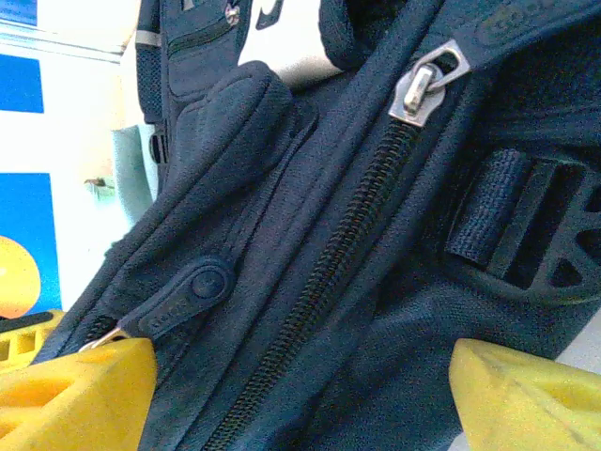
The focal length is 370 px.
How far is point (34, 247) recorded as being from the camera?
2.170 feet

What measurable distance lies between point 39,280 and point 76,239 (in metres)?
0.094

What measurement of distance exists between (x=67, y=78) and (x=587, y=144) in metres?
0.838

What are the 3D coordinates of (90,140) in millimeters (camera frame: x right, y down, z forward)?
(-407, -166, 716)

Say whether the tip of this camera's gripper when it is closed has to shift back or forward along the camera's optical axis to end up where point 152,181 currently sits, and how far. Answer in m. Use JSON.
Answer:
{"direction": "forward", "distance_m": 0.331}

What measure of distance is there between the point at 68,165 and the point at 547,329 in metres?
0.798

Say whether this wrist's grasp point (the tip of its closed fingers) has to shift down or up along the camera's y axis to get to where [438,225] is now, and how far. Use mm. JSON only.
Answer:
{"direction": "up", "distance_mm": 34}

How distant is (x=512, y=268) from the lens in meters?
0.080

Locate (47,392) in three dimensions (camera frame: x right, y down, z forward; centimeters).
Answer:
(-5.0, 3.3, 7.3)

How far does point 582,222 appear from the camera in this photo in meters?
0.073

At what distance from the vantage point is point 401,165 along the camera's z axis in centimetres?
8.4

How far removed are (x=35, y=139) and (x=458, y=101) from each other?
0.788m

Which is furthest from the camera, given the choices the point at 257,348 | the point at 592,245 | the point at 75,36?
the point at 75,36

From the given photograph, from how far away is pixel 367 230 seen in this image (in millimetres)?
88

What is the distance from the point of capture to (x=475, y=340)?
0.087m

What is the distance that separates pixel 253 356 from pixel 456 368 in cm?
5.1

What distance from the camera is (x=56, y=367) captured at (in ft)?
0.242

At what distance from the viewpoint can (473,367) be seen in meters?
0.082

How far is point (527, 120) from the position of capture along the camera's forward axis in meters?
0.081

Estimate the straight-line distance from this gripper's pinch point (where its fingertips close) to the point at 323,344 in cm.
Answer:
0.6

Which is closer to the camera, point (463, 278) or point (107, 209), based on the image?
point (463, 278)

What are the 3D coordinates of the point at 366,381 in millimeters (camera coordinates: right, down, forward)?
(19, 43, 102)

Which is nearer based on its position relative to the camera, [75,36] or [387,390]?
[387,390]

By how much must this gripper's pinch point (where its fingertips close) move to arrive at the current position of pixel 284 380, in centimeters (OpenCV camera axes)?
(-0.5, 0.8, 0.4)

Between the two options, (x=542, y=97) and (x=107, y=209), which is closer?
(x=542, y=97)

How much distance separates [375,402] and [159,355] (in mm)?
61

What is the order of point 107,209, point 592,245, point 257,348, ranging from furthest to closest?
point 107,209 > point 257,348 > point 592,245
